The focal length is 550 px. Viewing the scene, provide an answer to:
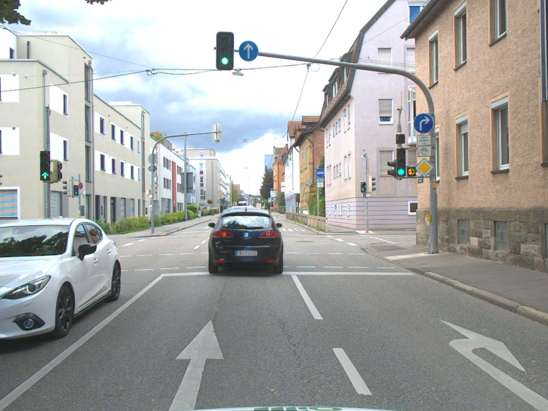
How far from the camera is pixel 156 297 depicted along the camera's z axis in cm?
954

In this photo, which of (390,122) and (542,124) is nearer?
(542,124)

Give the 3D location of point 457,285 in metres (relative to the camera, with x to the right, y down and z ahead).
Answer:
(3.54, 1.47, 10.74)

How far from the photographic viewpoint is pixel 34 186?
3115 centimetres

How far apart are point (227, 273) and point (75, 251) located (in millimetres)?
5202

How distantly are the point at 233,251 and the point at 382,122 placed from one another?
22.1 metres

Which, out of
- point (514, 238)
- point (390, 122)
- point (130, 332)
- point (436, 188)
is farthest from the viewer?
point (390, 122)

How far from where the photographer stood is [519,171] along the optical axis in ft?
40.7

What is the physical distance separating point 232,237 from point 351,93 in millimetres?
21794

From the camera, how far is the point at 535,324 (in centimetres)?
742

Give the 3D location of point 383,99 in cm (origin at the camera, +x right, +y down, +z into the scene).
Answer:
(636, -583, 3208)

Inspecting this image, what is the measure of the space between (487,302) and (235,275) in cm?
542

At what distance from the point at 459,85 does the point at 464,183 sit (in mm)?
2680

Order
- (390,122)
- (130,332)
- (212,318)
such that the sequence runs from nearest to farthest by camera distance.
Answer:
(130,332)
(212,318)
(390,122)

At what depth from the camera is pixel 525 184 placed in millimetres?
12124

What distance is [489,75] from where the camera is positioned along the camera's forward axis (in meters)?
13.8

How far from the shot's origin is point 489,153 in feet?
45.7

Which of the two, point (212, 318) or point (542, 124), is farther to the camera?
point (542, 124)

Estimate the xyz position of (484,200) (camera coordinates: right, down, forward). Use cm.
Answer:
(542, -13, 1432)

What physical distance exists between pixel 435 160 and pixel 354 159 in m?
13.9

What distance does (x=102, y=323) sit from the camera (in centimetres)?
753

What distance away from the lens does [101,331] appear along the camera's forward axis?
713cm

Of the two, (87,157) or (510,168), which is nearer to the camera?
(510,168)
